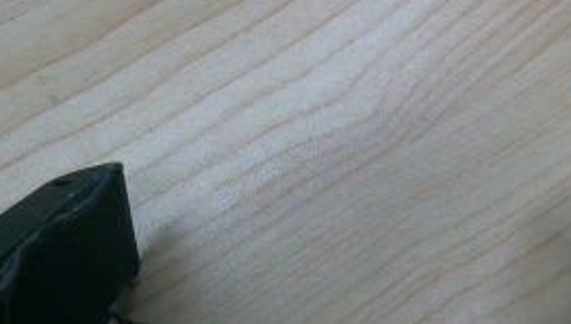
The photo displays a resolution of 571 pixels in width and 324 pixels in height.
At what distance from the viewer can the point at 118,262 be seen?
0.08 meters

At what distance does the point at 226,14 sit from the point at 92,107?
0.04m

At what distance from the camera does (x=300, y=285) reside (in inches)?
3.63

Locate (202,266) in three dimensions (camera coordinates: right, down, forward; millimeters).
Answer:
(-16, 21, 96)

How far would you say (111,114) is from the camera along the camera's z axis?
0.372ft

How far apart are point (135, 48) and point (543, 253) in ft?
0.34

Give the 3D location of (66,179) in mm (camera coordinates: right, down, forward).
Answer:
(-36, 3, 82)

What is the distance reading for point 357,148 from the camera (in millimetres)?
105

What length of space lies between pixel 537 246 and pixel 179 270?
7.3 cm

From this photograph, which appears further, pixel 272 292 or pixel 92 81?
pixel 92 81

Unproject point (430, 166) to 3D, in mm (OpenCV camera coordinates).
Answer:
(32, 1, 101)

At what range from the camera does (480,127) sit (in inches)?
4.11

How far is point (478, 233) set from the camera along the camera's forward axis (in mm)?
94

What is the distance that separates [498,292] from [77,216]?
3.00 inches

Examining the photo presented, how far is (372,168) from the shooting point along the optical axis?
0.335ft

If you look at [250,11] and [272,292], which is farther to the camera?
[250,11]

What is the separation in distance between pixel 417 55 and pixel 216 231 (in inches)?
2.51

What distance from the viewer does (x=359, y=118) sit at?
10.8cm

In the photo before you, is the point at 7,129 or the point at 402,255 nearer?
the point at 402,255

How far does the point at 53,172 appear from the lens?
108 mm

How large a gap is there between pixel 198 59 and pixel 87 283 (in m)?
0.06
